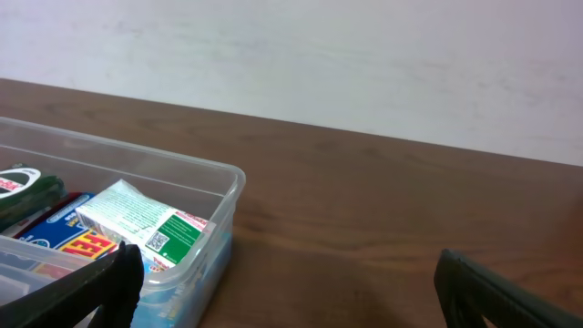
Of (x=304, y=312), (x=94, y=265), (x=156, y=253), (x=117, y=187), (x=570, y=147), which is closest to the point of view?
(x=94, y=265)

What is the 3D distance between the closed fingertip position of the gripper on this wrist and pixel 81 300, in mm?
55

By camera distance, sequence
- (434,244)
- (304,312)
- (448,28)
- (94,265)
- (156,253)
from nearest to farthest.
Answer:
(94,265)
(156,253)
(304,312)
(434,244)
(448,28)

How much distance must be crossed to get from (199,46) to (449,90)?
1.548 feet

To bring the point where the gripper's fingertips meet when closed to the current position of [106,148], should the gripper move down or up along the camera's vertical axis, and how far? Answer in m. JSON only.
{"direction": "up", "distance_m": 0.049}

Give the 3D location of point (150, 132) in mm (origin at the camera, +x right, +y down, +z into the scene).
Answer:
(-241, -53, 515)

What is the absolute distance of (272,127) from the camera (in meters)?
0.587

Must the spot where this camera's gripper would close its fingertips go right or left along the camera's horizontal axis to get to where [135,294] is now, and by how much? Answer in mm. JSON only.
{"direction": "left", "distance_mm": 47}

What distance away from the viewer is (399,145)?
0.580 metres

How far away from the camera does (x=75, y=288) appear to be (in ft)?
0.213

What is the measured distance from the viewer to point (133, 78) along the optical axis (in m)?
0.615

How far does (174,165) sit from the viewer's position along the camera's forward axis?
287 mm

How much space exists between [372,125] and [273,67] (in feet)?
0.727

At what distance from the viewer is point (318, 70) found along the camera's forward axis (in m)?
0.550

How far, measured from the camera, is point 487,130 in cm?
55.7

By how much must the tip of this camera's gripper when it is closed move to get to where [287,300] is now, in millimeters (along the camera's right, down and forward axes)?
(-1, 91, 175)

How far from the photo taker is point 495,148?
0.573 metres

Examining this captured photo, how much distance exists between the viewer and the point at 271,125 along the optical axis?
59.5 centimetres

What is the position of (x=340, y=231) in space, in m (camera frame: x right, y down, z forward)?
(0.061, 0.083, 0.354)

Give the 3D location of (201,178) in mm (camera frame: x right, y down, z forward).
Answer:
(-85, 15, 287)

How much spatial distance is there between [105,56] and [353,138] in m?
0.532

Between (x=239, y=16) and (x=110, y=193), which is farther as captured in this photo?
(x=239, y=16)

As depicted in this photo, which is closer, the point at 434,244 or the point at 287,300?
the point at 287,300

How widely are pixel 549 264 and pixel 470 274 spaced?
378mm

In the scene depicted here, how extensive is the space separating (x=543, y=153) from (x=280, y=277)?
584mm

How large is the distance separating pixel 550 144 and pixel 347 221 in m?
0.470

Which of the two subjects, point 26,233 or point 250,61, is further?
point 250,61
